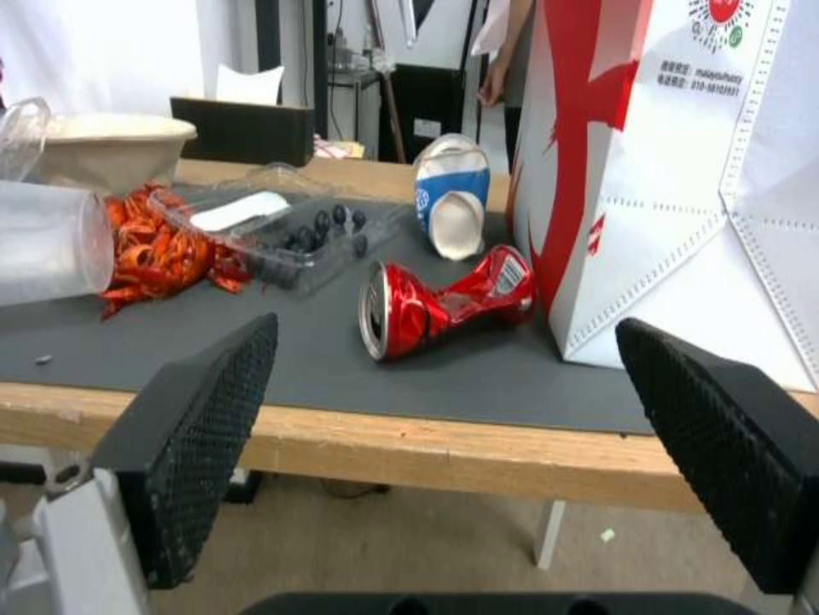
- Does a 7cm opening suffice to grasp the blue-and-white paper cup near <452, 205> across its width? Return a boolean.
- False
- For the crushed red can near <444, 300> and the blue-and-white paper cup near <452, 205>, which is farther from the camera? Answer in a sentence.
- Checking the crushed red can near <444, 300> against the blue-and-white paper cup near <452, 205>, the farther from the camera turns out to be the blue-and-white paper cup.
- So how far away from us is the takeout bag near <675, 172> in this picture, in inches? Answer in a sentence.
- From the viewpoint of this photo, the takeout bag near <675, 172> is 10.3in away.
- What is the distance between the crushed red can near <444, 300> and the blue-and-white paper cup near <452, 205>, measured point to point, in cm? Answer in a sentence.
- The straight-line distance between the crushed red can near <444, 300> and the blue-and-white paper cup near <452, 205> is 15.5cm.
